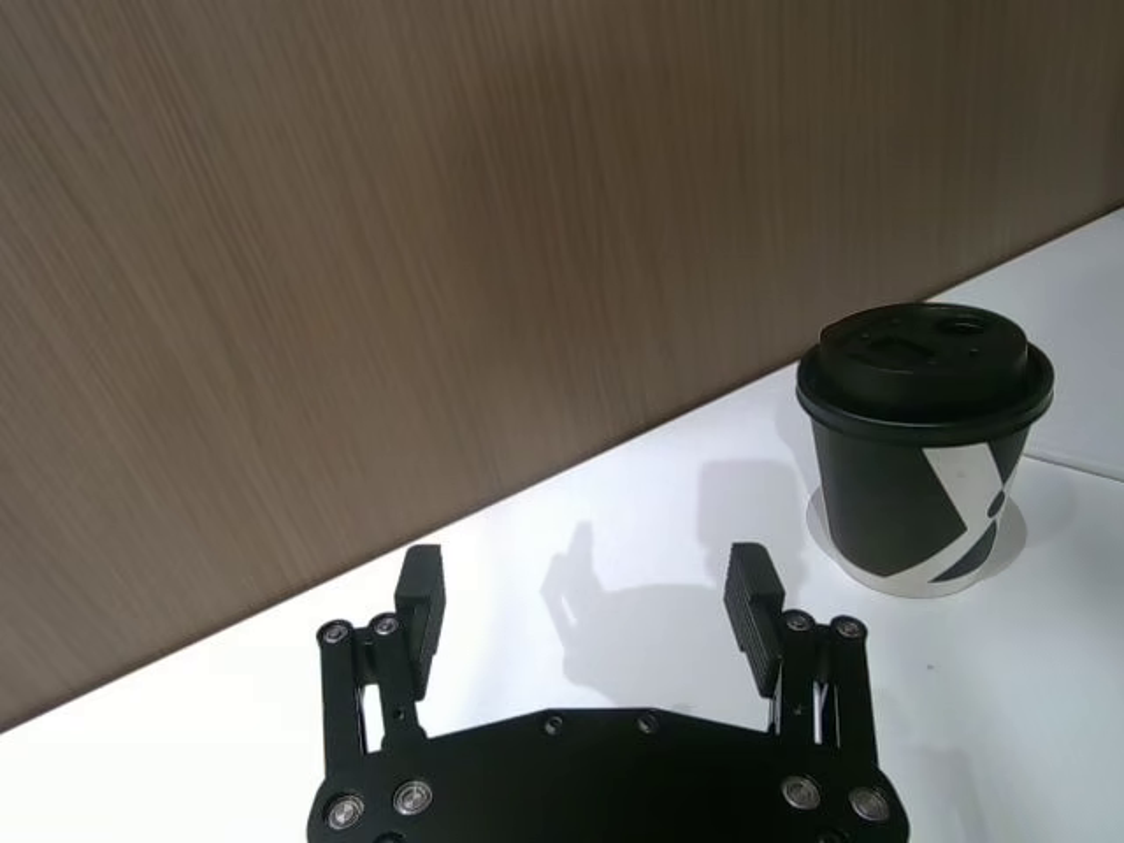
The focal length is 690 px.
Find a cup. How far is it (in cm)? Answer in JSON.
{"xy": [922, 461], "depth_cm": 23.8}
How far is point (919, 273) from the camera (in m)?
0.514
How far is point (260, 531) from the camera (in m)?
0.363
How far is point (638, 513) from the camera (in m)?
0.355
